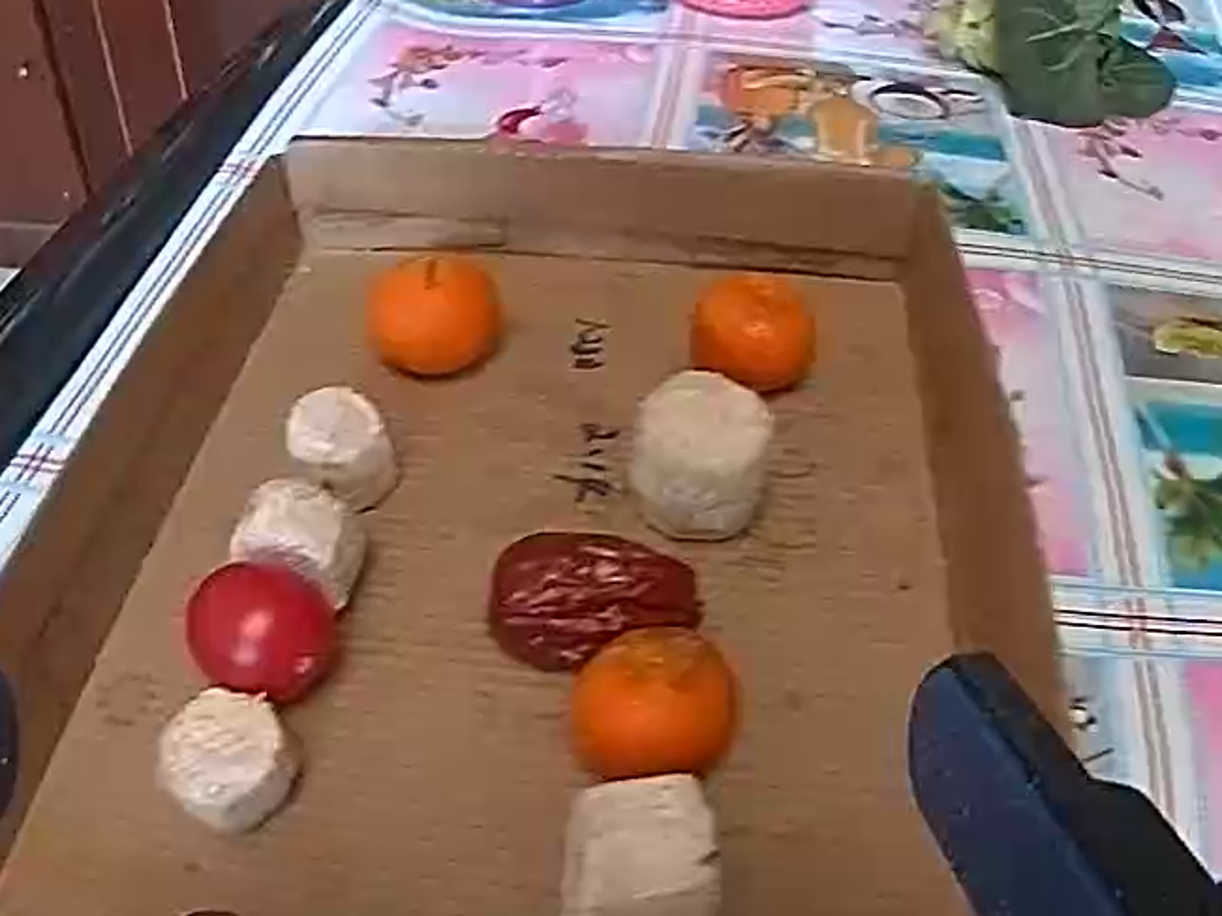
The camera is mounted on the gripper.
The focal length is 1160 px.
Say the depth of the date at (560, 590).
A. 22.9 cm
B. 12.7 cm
A
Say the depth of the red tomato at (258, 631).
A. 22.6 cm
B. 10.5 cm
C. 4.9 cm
A
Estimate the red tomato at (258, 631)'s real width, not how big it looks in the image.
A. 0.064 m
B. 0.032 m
B
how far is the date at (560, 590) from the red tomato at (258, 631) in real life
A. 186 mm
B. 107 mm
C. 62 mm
C
